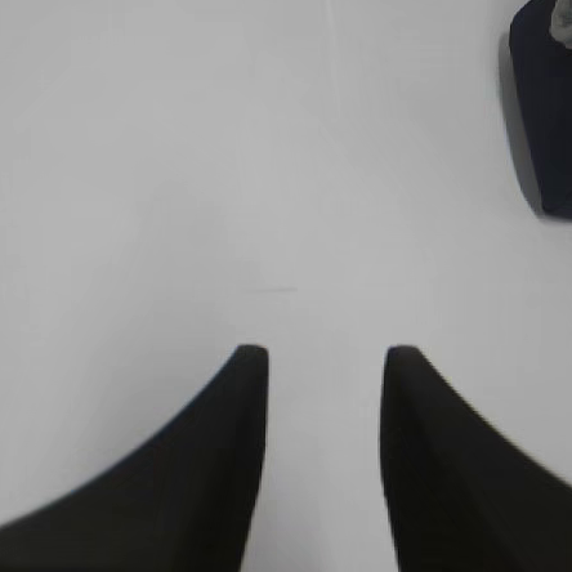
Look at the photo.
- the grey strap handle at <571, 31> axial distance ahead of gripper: 38.2 centimeters
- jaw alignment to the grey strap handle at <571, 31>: right 17.7 centimeters / up 4.9 centimeters
